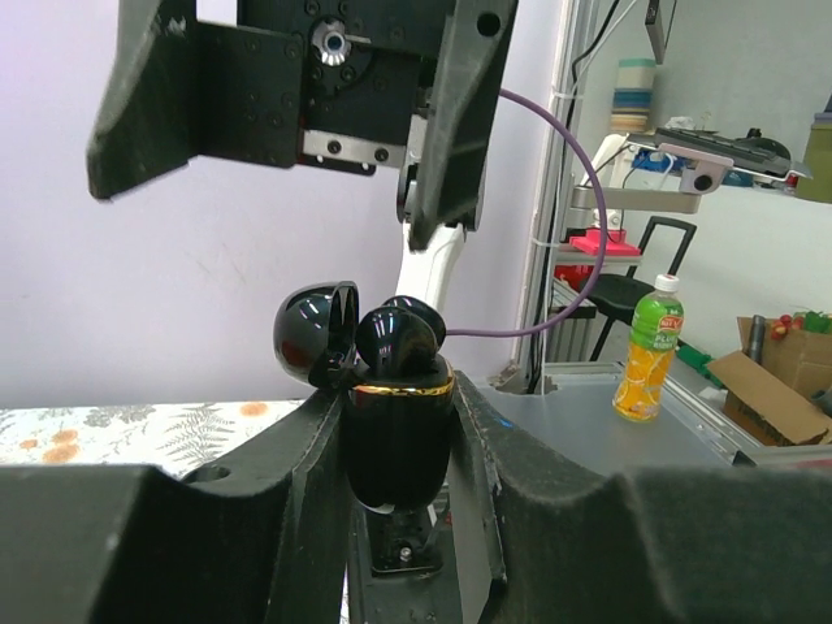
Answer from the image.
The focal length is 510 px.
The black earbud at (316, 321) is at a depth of 9.8 cm.
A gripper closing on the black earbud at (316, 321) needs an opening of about 1.8 cm.
